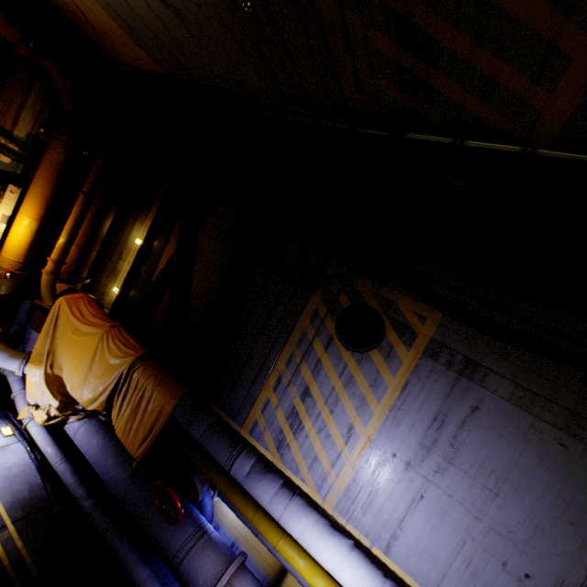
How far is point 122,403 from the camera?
5328mm

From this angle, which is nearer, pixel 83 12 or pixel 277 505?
pixel 277 505

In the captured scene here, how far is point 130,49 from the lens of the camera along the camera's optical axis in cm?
505

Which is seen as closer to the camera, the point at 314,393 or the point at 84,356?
the point at 314,393

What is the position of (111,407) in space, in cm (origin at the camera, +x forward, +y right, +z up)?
(572, -355, -222)

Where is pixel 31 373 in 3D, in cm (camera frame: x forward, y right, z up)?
(566, -505, -155)

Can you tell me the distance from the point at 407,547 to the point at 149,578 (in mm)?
3743

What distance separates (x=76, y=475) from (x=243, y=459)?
3.12m

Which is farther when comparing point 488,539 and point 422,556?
point 422,556

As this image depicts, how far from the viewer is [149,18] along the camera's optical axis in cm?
387

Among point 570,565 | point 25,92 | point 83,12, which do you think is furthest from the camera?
point 25,92

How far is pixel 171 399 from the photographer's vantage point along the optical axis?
4.87m

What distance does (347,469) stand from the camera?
4.82 m

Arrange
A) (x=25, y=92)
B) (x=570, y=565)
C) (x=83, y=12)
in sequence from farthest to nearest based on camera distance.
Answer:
(x=25, y=92) > (x=83, y=12) > (x=570, y=565)

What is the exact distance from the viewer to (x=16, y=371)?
558cm

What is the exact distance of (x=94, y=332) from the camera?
575 centimetres

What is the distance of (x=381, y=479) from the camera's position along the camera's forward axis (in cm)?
461

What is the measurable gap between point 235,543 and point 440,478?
3855mm

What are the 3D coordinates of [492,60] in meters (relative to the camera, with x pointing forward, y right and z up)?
(2.15, 1.46, 1.71)

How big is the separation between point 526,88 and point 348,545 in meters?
5.04

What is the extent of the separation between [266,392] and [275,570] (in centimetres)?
295

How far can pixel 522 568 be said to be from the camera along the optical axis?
12.5 feet

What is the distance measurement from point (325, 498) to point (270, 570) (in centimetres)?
166
